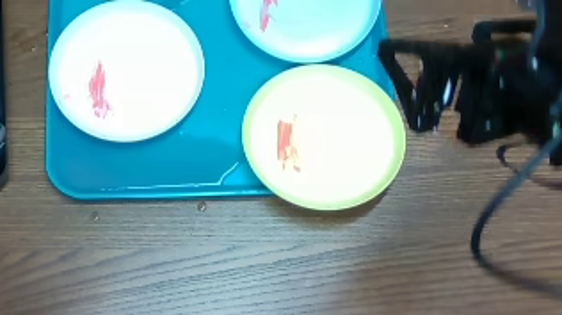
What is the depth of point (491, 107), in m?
0.533
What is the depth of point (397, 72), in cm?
58.5
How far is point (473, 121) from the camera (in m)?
0.534
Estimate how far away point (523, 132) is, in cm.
53.3
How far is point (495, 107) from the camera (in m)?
0.535
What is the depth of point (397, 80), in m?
0.581
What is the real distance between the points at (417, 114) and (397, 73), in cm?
4.5
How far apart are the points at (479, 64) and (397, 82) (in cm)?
7.1
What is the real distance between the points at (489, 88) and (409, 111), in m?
0.059
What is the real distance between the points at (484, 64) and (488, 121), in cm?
4.3
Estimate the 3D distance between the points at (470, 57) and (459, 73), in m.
0.013
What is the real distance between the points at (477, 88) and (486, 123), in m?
0.029
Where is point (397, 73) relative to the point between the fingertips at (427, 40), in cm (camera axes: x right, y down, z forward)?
-3.3, 2.9, -3.8
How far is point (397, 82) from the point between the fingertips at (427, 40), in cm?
6.5
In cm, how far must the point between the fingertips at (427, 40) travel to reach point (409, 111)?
8.8
